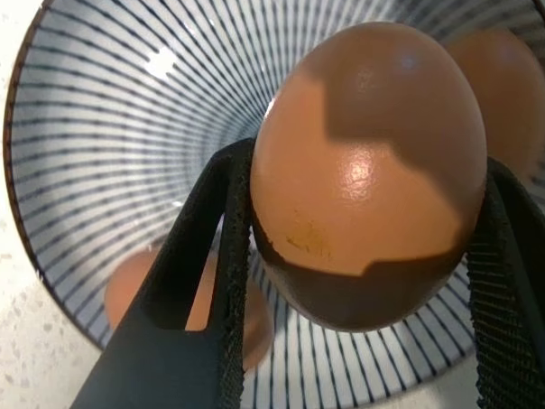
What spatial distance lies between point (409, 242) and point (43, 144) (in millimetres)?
138

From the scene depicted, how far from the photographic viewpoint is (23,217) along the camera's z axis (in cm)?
18.9

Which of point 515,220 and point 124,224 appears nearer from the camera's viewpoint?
point 515,220

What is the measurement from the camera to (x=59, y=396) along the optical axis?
245mm

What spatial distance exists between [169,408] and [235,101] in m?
0.15

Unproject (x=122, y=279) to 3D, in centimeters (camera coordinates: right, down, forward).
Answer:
(-4.7, 2.3, 18.7)

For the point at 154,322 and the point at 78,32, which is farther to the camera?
the point at 78,32

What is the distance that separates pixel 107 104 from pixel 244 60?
47mm

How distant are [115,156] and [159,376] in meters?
0.14

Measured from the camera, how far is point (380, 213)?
0.09 meters

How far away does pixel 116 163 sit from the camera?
203 mm

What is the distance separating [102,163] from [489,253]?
143 mm

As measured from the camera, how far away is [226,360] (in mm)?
76

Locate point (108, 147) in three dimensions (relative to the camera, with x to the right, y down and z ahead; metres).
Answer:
(-0.055, -0.019, 0.200)

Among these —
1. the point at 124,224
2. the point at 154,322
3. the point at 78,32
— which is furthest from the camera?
the point at 124,224

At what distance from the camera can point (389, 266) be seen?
9.4cm

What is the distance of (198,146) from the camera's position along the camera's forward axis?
208 mm

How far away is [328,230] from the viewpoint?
0.09 meters

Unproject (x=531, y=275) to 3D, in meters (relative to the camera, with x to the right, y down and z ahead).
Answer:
(0.039, 0.011, 0.086)

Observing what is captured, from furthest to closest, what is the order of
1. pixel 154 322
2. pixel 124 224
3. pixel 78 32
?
pixel 124 224, pixel 78 32, pixel 154 322

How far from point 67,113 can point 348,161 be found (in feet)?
0.43

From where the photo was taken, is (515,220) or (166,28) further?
(166,28)

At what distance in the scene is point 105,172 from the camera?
0.20 metres
